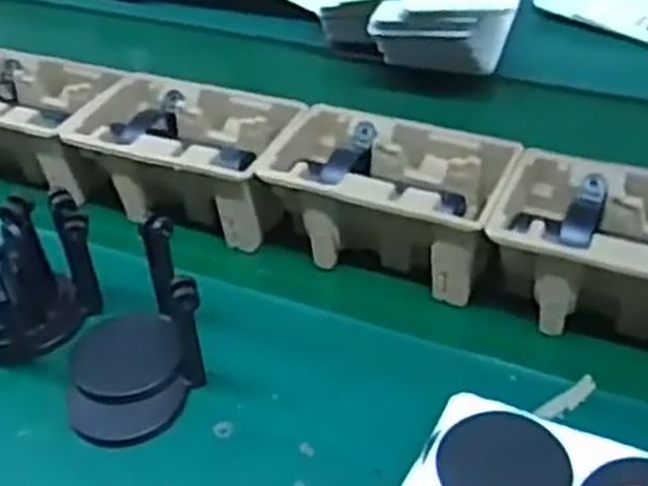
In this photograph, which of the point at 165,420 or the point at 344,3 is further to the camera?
the point at 344,3

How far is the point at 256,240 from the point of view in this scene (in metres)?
0.84

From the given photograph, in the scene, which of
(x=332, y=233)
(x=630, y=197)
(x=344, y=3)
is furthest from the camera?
(x=344, y=3)

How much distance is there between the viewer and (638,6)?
4.108 feet

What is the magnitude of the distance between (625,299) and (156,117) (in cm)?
51.7

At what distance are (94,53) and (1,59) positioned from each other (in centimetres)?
52.2

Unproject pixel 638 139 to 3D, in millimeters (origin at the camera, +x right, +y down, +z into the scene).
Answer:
(452, -149, 1176)

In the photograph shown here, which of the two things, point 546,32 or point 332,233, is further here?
point 546,32

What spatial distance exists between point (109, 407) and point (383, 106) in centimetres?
78.6

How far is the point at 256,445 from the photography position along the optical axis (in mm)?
646

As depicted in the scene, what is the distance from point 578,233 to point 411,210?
0.14 metres

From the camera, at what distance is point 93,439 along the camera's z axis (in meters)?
0.66

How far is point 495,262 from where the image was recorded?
732 millimetres

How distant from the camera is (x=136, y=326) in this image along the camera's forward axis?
715 millimetres

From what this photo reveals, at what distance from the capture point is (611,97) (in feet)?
3.91

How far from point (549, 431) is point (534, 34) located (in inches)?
31.17

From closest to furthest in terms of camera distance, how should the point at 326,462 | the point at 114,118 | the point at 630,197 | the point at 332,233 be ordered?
the point at 326,462, the point at 630,197, the point at 332,233, the point at 114,118

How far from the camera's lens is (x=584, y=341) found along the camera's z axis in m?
0.73

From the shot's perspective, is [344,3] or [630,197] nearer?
[630,197]

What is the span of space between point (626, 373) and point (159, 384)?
0.41m

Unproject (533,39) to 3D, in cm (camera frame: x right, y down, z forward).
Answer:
(31.8, -30.8, 123.5)

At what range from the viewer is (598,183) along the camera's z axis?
28.80 inches

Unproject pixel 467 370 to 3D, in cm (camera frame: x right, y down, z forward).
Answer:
(12.3, 11.0, 70.0)
